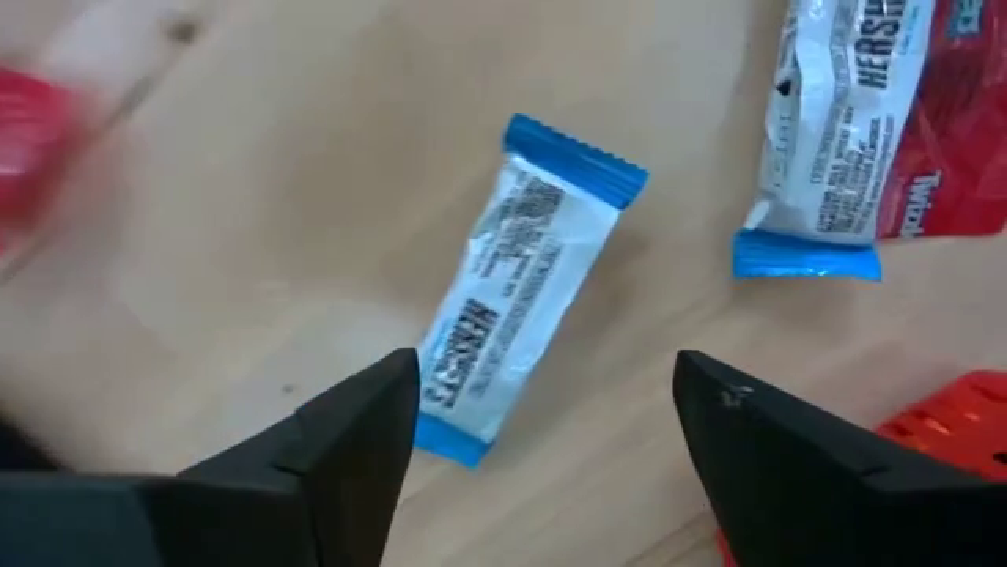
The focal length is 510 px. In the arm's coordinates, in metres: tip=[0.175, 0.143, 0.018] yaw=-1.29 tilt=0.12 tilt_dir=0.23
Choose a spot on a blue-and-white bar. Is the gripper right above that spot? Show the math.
Blue-and-white bar: at (512, 287)
Where the gripper would land: (549, 356)
Gap right in the image ≈ -0.009 m
Gap up in the image ≈ 0.017 m
Image right, in the arm's axes = (cos(yaw), sin(yaw)) = (cos(-1.29), sin(-1.29)) = (0.277, -0.961)
Image up, in the arm's axes = (-sin(yaw), cos(yaw)) = (0.961, 0.277)
Move = gap right × image right + gap up × image up = -0.009 × (0.277, -0.961) + 0.017 × (0.961, 0.277) = (0.014, 0.013) m
Target = tip + move = (0.175, 0.143) + (0.014, 0.013) = (0.189, 0.156) m
Length of the move = √(0.014² + 0.013²) = 0.019 m
Lined up (within 0.02 m)? 0.019 < 0.02, so yes
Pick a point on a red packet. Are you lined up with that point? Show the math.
Red packet: at (940, 142)
Where the gripper would land: (549, 356)
Gap right in the image ≈ 0.098 m
Gap up in the image ≈ 0.050 m
Image right, in the arm's axes = (cos(yaw), sin(yaw)) = (cos(-1.29), sin(-1.29)) = (0.277, -0.961)
Image up, in the arm's axes = (-sin(yaw), cos(yaw)) = (0.961, 0.277)
Move = gap right × image right + gap up × image up = 0.098 × (0.277, -0.961) + 0.050 × (0.961, 0.277) = (0.075, -0.080) m
Target = tip + move = (0.175, 0.143) + (0.075, -0.080) = (0.250, 0.063) m
Length of the move = √(0.075² + (-0.080)²) = 0.110 m
Lined up (within 0.02 m)? 0.110 ≥ 0.02, so no
